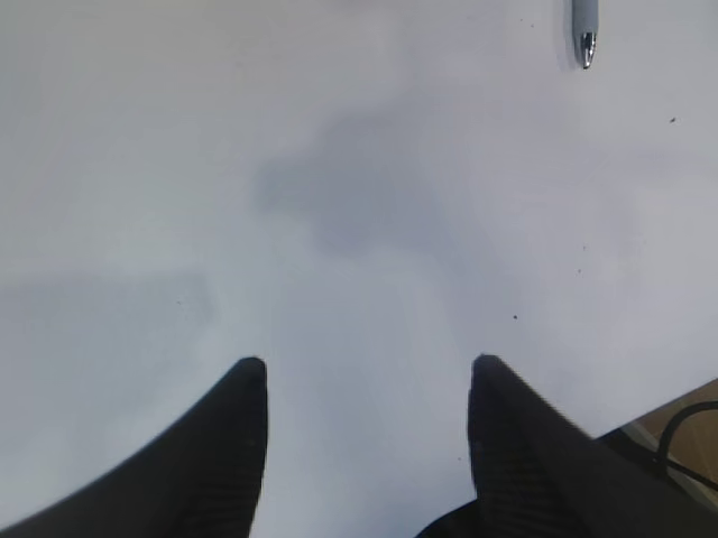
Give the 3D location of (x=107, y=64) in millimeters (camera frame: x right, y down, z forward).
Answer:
(-105, -78, 232)

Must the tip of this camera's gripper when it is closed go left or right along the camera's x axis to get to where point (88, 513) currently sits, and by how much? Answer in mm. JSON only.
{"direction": "left", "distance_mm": 34}

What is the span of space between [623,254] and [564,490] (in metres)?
0.216

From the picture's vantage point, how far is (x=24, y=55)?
227 mm

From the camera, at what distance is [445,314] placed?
0.807 feet

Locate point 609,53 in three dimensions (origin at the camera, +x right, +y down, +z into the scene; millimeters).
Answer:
(121, -95, 268)

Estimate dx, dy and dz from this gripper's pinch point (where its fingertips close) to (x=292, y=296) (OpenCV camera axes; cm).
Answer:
(-3.1, -1.2, 11.6)

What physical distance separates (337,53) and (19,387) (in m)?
0.190

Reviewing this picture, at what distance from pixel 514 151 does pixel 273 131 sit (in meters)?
0.111

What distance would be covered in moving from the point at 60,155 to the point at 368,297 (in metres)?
0.140

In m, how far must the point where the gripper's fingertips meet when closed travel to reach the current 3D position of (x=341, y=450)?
0.125

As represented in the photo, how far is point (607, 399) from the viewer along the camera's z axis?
25.5 cm

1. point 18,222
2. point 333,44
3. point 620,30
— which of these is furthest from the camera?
point 620,30

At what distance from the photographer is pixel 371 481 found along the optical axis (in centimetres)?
23.5

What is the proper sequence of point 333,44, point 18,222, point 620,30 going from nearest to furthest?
point 18,222 < point 333,44 < point 620,30

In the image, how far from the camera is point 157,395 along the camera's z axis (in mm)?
224

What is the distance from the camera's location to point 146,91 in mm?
233

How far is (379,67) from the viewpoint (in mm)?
250

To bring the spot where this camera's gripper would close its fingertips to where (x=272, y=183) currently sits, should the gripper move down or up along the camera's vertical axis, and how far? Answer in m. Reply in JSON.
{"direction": "up", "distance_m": 0.061}

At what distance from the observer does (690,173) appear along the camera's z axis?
270 mm

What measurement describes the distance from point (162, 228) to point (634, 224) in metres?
0.215

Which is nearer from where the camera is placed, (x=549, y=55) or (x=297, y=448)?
(x=297, y=448)

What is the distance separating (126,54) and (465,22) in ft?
0.495

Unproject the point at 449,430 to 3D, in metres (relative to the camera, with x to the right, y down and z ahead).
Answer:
(0.039, 0.079, 0.242)

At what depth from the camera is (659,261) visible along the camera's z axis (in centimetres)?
26.4

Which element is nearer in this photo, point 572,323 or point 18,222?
point 18,222

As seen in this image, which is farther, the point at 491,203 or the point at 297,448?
the point at 491,203
